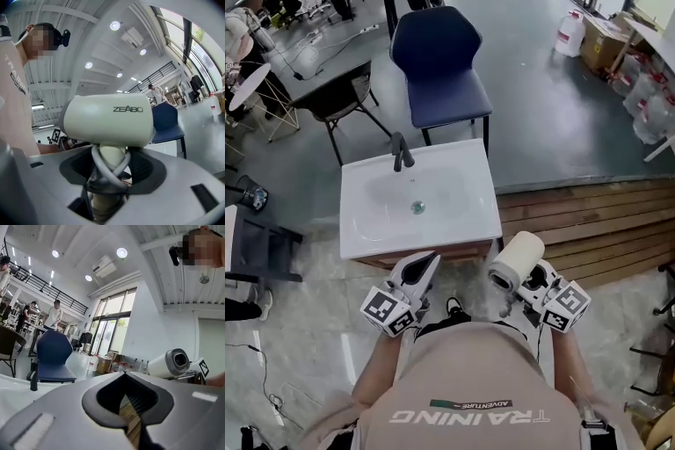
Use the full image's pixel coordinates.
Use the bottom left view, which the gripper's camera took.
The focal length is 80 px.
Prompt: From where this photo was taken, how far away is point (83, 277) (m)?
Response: It's 4.717m away.

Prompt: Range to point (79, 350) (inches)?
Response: Maybe 195.1in.

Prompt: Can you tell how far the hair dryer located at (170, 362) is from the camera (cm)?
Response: I'd say 13.6cm.

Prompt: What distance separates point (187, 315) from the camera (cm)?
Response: 155.7cm or so.

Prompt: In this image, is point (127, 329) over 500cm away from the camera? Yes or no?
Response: no

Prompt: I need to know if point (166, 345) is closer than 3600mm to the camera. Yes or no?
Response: yes

